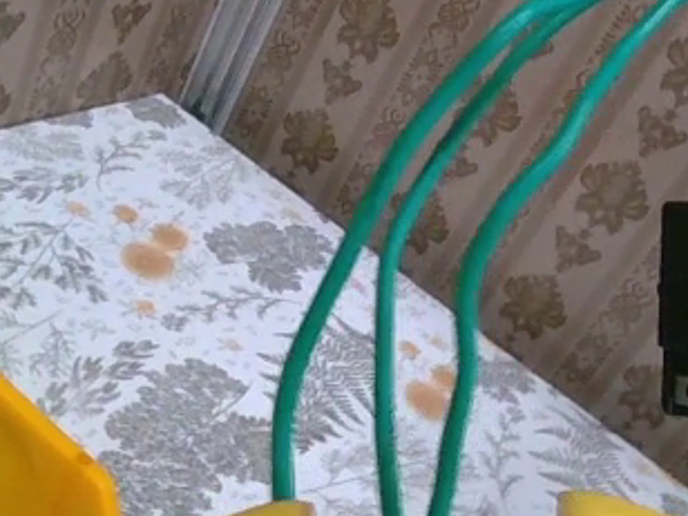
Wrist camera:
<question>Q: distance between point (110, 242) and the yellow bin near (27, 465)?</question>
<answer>27.1 cm</answer>
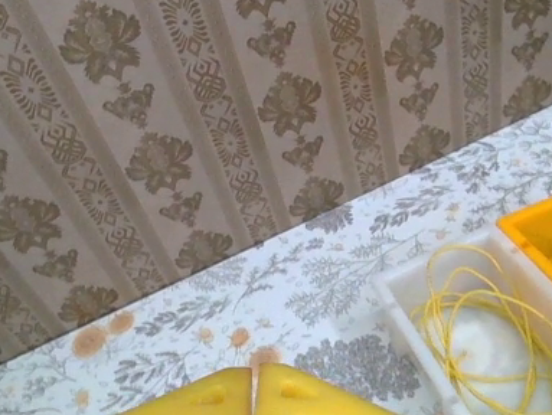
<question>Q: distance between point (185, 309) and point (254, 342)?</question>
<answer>9.5 cm</answer>
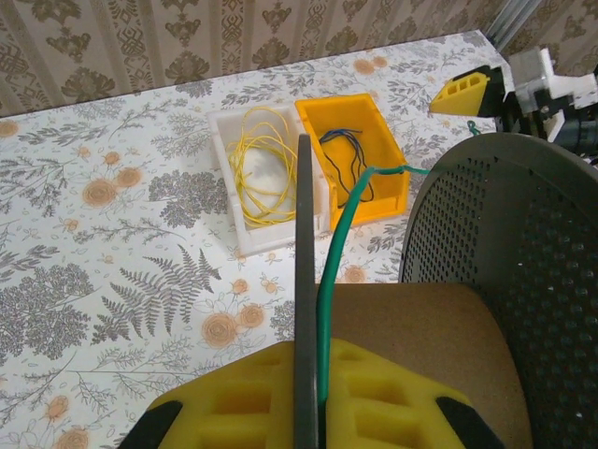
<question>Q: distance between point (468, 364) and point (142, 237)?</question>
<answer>43.0 cm</answer>
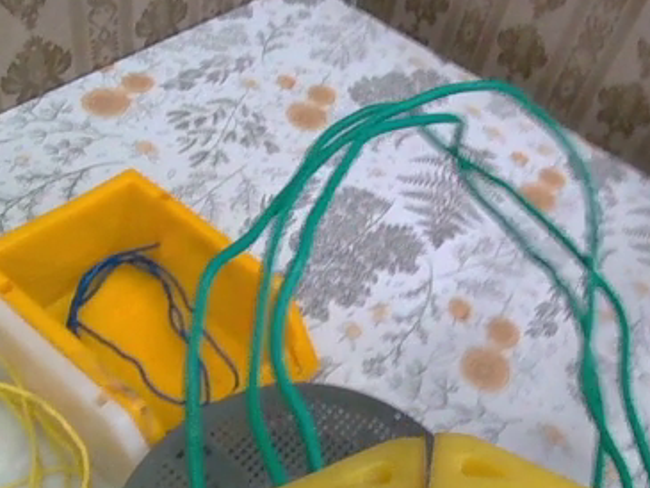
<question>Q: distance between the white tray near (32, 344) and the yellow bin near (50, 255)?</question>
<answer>8.5 cm</answer>
